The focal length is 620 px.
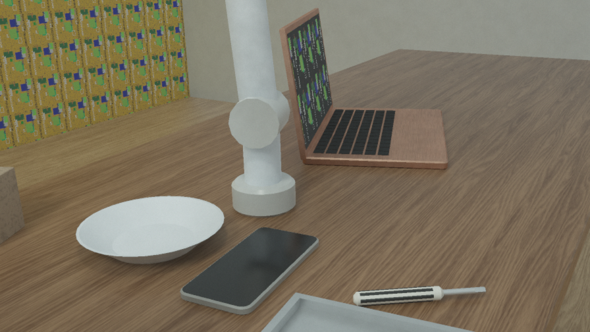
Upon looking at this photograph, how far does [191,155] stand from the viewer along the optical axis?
38.02 inches

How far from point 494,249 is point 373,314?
0.19 meters

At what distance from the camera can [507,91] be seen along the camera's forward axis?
133.0 cm

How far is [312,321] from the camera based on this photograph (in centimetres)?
52.2

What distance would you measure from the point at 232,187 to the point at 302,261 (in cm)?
16.1

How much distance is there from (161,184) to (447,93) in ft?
2.35

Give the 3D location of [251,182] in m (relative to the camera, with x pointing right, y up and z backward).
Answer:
(-0.051, -0.019, -0.736)

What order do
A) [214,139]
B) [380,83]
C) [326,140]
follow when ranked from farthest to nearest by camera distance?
1. [380,83]
2. [214,139]
3. [326,140]

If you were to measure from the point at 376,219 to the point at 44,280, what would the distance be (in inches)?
14.19

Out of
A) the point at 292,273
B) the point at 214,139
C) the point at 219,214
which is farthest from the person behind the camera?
the point at 214,139

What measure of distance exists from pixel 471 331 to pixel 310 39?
0.63m

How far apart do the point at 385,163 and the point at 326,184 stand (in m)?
0.10

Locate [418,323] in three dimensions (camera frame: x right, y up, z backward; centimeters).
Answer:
(9.9, -12.6, -50.0)

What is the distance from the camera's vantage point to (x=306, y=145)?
36.01 inches

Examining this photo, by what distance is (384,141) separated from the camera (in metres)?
0.97

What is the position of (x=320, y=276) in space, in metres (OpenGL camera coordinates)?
(0.024, -0.106, -0.599)

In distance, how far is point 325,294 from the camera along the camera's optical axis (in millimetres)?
567

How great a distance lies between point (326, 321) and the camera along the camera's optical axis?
521 millimetres

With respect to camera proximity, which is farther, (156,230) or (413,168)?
(413,168)

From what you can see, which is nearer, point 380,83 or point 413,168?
point 413,168

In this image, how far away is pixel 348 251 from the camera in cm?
64.6

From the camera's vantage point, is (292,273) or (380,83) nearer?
(292,273)

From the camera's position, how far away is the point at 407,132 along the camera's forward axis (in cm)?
101.1
